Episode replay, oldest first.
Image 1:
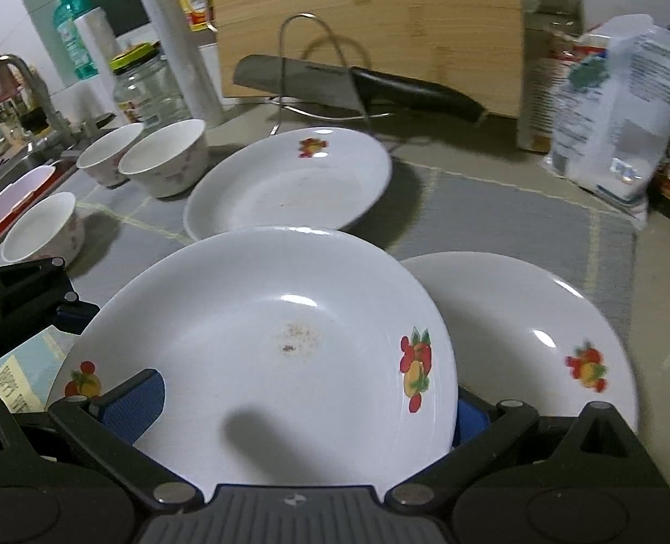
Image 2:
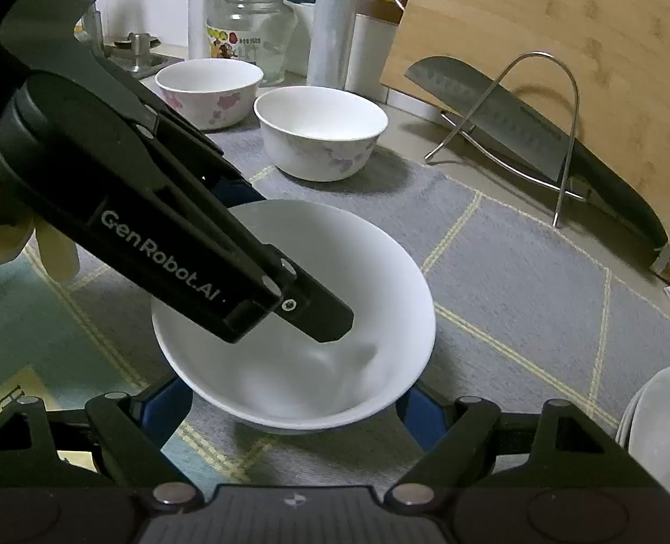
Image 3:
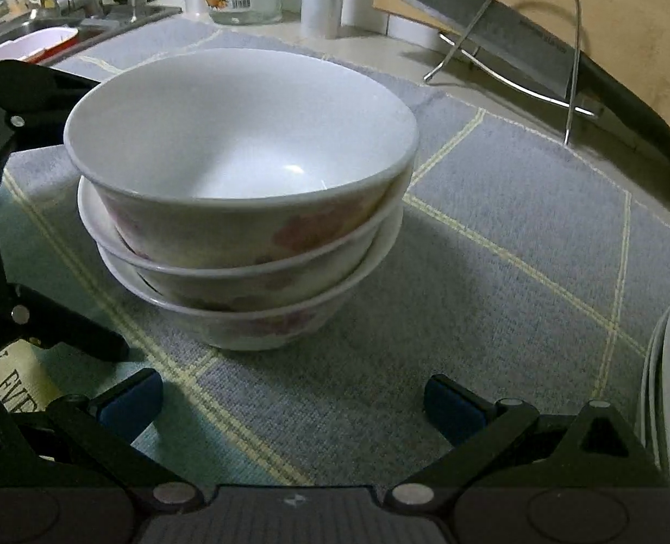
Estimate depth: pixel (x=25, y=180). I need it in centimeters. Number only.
21.1
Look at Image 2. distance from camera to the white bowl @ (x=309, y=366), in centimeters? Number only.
17.8
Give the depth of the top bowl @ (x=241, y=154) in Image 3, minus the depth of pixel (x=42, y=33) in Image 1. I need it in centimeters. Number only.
-51.0
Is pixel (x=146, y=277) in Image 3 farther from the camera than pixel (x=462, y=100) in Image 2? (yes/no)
no
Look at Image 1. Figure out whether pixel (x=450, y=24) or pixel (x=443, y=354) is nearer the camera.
pixel (x=443, y=354)
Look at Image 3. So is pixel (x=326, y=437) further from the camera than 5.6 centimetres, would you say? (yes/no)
yes
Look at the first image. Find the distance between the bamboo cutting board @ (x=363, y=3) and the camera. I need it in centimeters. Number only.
32.2
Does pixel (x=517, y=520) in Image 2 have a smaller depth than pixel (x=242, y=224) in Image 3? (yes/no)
yes
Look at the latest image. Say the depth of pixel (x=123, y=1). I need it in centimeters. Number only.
51.4
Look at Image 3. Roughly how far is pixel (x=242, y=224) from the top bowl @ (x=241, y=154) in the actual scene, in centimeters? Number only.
10.0
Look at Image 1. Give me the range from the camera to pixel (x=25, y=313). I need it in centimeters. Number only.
16.4
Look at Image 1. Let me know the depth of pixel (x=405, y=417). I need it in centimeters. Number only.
12.7
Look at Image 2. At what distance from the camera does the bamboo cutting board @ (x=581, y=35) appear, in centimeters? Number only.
27.8
